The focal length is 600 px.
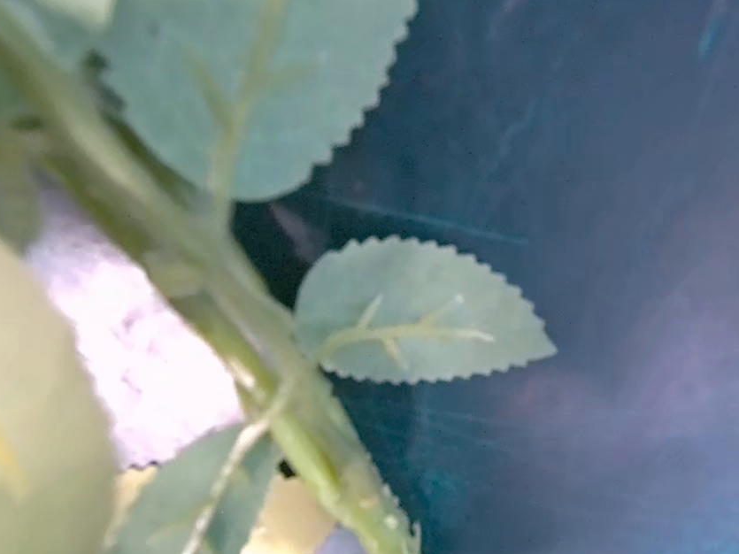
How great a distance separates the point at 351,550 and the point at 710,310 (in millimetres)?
61

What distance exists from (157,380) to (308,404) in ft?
0.06

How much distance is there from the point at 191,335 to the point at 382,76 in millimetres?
37

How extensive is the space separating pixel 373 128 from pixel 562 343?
3.6 cm

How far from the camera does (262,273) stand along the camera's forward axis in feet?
0.24

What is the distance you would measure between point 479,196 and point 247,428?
41 millimetres

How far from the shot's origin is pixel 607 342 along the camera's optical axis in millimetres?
77

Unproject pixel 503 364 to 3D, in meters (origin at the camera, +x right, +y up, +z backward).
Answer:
(0.018, -0.011, -0.077)

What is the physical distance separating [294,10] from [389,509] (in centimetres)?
6.2

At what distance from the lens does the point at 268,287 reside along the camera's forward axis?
0.07m

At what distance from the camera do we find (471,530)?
89 millimetres

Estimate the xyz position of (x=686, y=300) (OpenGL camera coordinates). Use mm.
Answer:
(41, -3, -74)

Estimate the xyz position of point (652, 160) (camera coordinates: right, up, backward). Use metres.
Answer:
(0.033, 0.013, -0.068)

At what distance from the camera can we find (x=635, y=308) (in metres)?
0.07

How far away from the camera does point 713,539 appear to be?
0.291 ft

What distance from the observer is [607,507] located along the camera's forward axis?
87 millimetres

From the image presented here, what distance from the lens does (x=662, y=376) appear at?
0.08m

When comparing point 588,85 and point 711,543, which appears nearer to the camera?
point 588,85

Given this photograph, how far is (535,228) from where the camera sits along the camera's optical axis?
0.235 feet
